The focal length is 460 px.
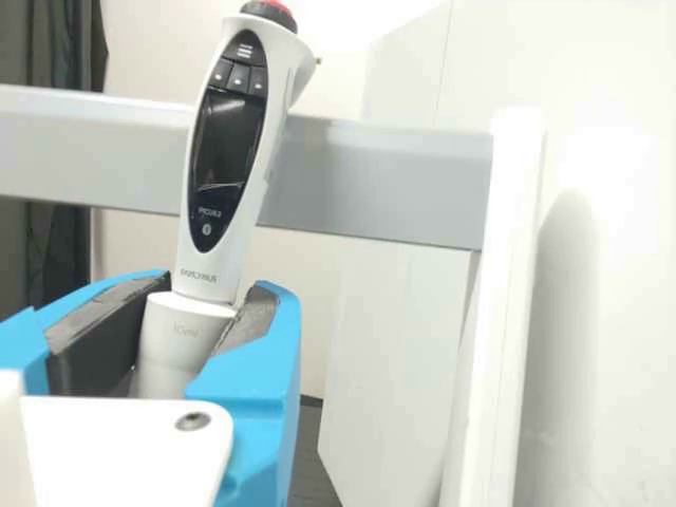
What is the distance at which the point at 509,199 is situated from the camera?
0.612ft

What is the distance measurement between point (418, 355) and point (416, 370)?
11mm

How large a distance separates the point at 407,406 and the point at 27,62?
1017 mm

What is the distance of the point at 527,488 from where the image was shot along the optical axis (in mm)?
233

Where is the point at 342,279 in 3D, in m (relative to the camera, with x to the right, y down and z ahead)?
(0.001, 0.028, 0.492)

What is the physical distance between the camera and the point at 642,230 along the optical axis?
7.33 inches

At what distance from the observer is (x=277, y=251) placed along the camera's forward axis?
3.461ft

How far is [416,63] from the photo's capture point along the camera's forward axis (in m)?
0.356

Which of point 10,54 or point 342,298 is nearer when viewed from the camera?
point 342,298

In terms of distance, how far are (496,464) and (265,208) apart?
13.9 cm

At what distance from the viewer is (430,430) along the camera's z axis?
0.305 meters

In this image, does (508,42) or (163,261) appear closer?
(508,42)

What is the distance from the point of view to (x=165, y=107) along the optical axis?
0.676ft

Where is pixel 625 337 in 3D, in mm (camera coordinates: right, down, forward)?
(116, 34, 190)

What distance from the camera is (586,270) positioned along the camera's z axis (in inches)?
8.21

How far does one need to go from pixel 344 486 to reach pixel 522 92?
14.76 inches

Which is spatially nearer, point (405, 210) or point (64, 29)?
point (405, 210)

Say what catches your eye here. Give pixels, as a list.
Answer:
- pipette [223, 174]
